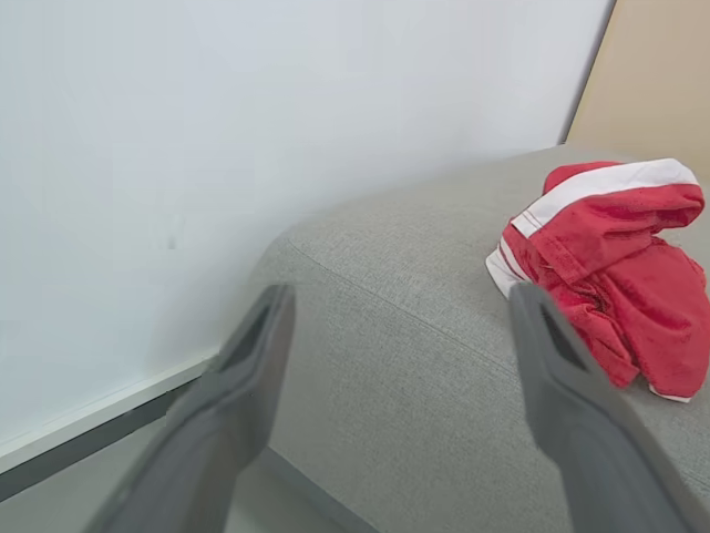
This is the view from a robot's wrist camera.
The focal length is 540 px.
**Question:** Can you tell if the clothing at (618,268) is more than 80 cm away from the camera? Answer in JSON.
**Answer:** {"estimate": false}

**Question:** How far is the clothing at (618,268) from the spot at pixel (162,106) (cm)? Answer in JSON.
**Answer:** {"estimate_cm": 44.1}

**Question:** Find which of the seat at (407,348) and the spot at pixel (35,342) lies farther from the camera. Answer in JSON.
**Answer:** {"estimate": "spot at pixel (35,342)"}

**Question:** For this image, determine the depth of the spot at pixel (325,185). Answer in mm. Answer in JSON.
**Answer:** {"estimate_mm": 783}

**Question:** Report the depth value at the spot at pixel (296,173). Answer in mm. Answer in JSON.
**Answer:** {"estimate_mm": 729}

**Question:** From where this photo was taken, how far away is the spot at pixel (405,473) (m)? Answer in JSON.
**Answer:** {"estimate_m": 0.464}

